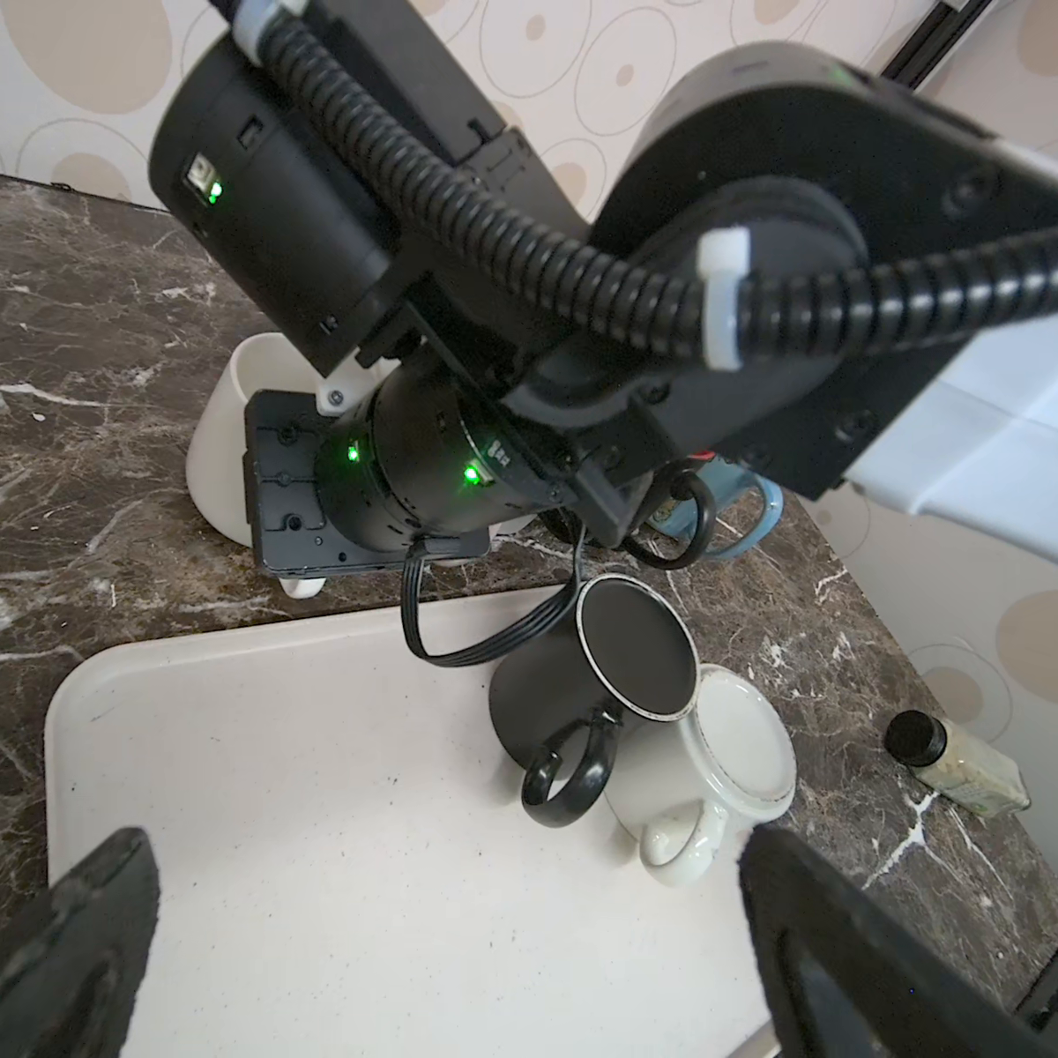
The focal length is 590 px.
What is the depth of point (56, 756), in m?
0.252
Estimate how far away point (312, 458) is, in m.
0.225
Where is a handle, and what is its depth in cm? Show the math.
Position in the image: (557, 809)
Edge pixels: (542, 822), (603, 708)
Span in pixels = sqrt((603 - 542)^2 + (822 - 708)^2) = 129 px
Actual span ≈ 6.0 cm
Distance from the camera = focal length * actual span / span in pixels = 590 * 6.0 / 129 = 27.4 cm
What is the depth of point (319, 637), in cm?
34.0
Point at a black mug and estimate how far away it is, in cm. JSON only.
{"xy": [604, 677], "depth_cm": 28.9}
